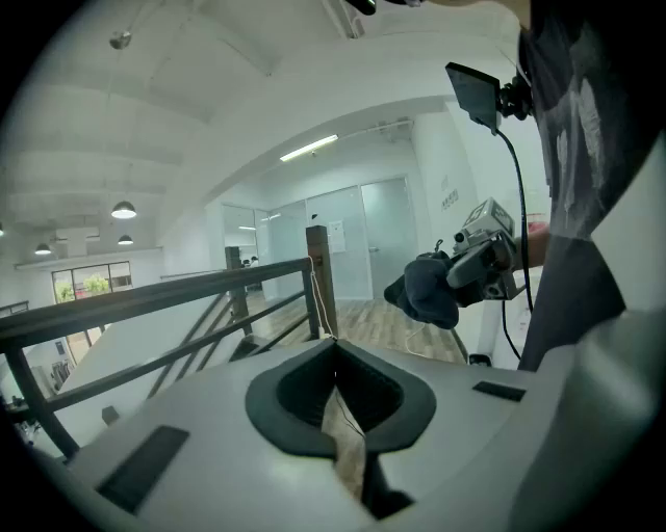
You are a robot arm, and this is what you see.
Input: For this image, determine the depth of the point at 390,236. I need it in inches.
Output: The point at 390,236 appears at a camera distance of 112.7 inches.
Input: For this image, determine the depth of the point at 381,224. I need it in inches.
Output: The point at 381,224 appears at a camera distance of 113.9 inches.
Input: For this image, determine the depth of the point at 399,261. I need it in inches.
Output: The point at 399,261 appears at a camera distance of 112.8 inches.
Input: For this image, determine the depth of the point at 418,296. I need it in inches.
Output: The point at 418,296 appears at a camera distance of 7.5 inches.
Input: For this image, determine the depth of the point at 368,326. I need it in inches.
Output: The point at 368,326 appears at a camera distance of 82.1 inches.
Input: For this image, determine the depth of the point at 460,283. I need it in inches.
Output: The point at 460,283 appears at a camera distance of 6.1 inches.
